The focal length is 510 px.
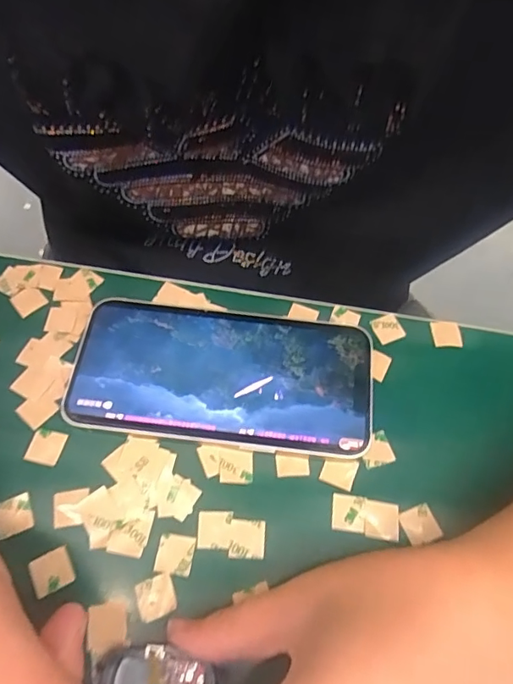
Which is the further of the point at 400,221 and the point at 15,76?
the point at 400,221

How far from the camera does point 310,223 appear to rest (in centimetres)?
28.2

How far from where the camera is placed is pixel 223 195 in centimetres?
27.8

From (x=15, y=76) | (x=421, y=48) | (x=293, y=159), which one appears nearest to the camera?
(x=421, y=48)

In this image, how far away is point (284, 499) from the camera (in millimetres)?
229

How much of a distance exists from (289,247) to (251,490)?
140mm

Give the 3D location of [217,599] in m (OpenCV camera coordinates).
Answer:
(-0.016, 0.106, 0.208)

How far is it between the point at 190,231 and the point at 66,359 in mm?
100

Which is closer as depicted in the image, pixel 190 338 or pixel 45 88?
pixel 45 88

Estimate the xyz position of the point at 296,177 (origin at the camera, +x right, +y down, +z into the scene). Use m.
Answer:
(0.020, -0.081, 0.247)

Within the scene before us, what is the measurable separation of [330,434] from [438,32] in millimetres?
164

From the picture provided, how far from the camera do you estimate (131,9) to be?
0.595 ft

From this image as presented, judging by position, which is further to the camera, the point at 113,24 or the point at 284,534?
the point at 284,534

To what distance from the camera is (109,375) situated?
0.806ft

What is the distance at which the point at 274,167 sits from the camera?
250 mm

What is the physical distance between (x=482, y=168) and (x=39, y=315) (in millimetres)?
226

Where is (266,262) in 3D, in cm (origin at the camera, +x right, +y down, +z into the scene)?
(0.6, -4.8, 30.3)

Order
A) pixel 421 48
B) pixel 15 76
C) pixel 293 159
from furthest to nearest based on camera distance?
pixel 293 159
pixel 15 76
pixel 421 48

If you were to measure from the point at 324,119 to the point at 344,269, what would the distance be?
0.300ft

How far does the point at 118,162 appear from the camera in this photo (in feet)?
0.826

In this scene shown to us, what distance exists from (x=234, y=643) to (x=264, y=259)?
0.657ft

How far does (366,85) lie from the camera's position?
0.192 meters

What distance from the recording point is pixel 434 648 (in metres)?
0.146
